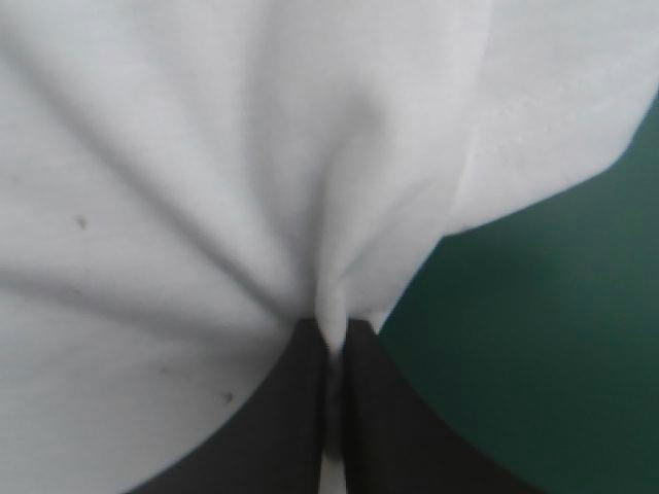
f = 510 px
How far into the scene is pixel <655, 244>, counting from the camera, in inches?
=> Approximately 4.5 in.
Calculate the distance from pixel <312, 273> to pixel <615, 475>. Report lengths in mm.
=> Approximately 98 mm.
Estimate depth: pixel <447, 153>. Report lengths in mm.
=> Approximately 112 mm.
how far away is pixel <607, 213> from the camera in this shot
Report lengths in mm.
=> Approximately 113 mm.
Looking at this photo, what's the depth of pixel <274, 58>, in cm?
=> Approximately 10.7 cm.
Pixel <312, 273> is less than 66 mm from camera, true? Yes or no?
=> No.
